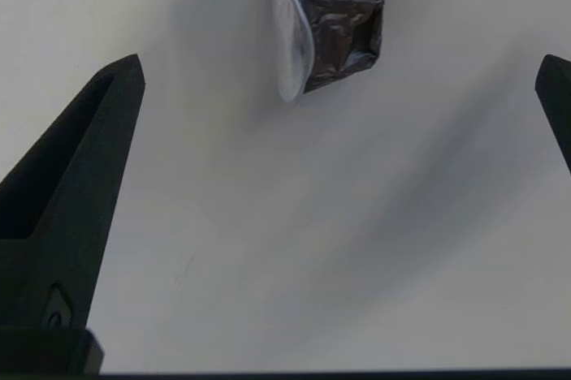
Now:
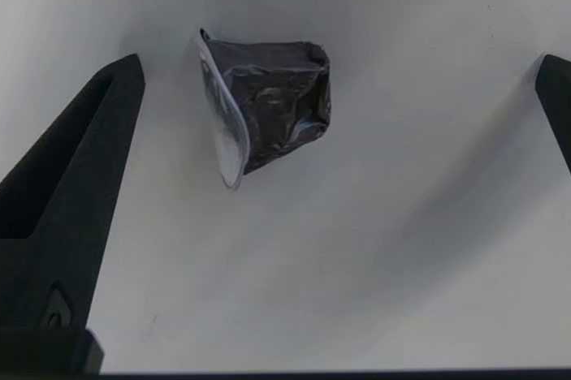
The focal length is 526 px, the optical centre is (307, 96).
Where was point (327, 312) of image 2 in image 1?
[351, 263]
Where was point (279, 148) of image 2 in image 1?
[335, 71]
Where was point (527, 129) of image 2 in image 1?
hidden
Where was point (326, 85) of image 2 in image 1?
[379, 20]
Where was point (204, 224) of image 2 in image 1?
[248, 161]
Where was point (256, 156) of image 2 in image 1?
[315, 75]
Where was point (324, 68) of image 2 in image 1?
[380, 2]
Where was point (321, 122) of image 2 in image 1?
[371, 53]
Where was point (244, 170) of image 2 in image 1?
[305, 88]
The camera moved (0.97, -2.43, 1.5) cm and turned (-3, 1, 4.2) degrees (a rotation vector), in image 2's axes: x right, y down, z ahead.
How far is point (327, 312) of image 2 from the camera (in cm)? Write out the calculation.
In image 1: (351, 263)
Lens distortion: small
With the camera's turn undone = (351, 263) rotated by (3, -1, -4.2) degrees = (352, 230)
Parallax in y = 230 - 312 = -82 px
Pixels from centre = 230 - 96 = 134 px
Depth = (focal length · move down - pixels from centre · move ahead) / parallax = (526 · (-2.43) - 134 · 1.5) / (-82) = (-1278.18 - 201) / (-82) = -1479.18 / (-82) = 18.0 cm
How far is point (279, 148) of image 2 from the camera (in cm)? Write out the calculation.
In image 1: (335, 71)
Lens distortion: small
With the camera's turn undone = (335, 71) rotated by (3, -1, -4.2) degrees = (323, 42)
Parallax in y = 42 - 148 = -106 px
Pixels from centre = 42 - 96 = -54 px
Depth = (focal length · move down - pixels from centre · move ahead) / parallax = (526 · (-2.43) - (-54) · 1.5) / (-106) = (-1278.18 - (-81)) / (-106) = -1197.18 / (-106) = 11.3 cm
